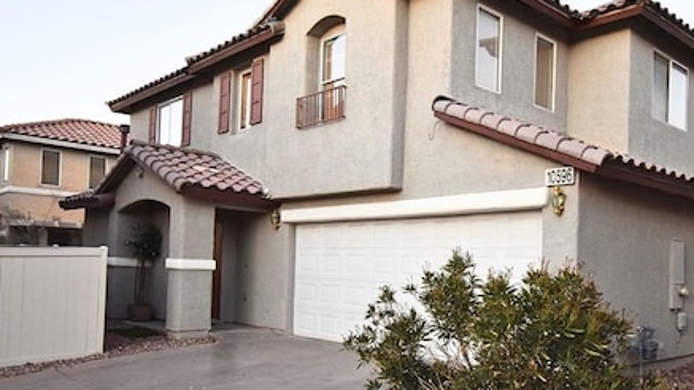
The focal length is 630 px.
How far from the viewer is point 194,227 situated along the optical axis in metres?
12.7

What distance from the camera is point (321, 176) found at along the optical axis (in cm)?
1229

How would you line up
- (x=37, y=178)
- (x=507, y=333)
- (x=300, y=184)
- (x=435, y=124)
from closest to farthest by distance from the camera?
(x=507, y=333) < (x=435, y=124) < (x=300, y=184) < (x=37, y=178)

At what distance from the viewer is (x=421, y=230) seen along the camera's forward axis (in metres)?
10.8

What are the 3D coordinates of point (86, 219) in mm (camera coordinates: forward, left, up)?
(19097, 7699, -746)

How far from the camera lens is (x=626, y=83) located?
1156 cm

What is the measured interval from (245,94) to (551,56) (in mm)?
7307

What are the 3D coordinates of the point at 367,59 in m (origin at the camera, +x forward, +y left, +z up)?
(11.49, -0.38, 2.46)

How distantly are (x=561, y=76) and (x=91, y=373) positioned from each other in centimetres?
1000

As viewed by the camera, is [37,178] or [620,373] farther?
[37,178]

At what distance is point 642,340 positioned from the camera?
9030mm

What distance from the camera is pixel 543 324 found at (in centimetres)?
400

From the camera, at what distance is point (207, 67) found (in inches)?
634

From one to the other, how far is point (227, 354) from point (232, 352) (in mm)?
149

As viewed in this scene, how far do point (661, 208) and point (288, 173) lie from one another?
7.20 metres

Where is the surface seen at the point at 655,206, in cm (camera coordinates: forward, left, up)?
(981, -498, -19)

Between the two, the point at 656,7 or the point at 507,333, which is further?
the point at 656,7

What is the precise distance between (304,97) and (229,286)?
5.23 m

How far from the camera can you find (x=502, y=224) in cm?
945

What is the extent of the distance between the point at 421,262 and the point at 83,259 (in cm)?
574

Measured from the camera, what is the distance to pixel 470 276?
476cm

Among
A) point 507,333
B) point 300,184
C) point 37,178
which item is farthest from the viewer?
point 37,178

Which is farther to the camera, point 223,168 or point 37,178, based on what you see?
point 37,178
